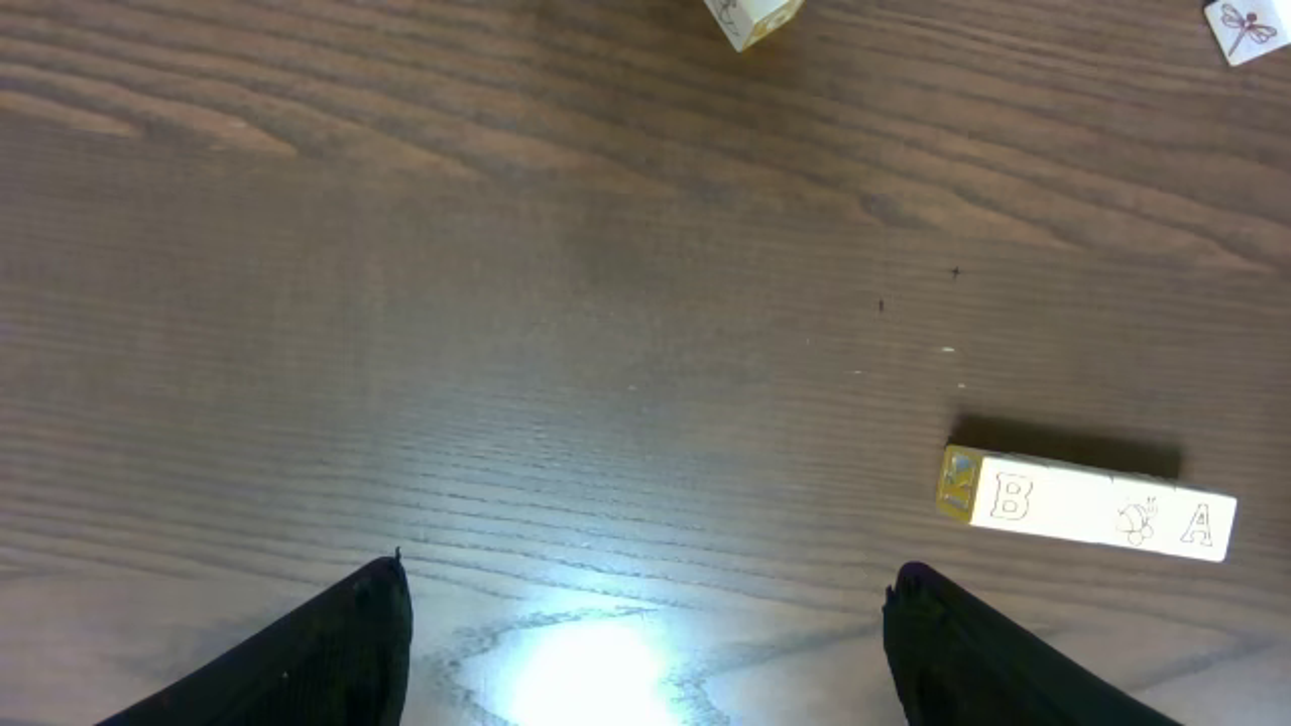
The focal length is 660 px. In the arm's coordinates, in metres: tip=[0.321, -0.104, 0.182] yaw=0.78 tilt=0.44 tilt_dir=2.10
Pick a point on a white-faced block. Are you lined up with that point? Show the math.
White-faced block: at (1243, 43)
Spot straight below the gripper: (597, 427)
Error right in the image ≈ 0.287 m
Error up in the image ≈ 0.175 m
Image right, in the arm's axes = (cos(yaw), sin(yaw)) = (cos(0.78), sin(0.78)) = (0.711, 0.703)
Image up, in the arm's axes = (-sin(yaw), cos(yaw)) = (-0.703, 0.711)
Move = error right · image right + error up · image up = 0.287 · (0.711, 0.703) + 0.175 · (-0.703, 0.711) = (0.081, 0.326) m
Target = tip + move = (0.321, -0.104) + (0.081, 0.326) = (0.402, 0.222) m
Length of the move = √(0.081² + 0.326²) = 0.336 m
Lined up (within 0.02 m)? 0.336 ≥ 0.02, so no
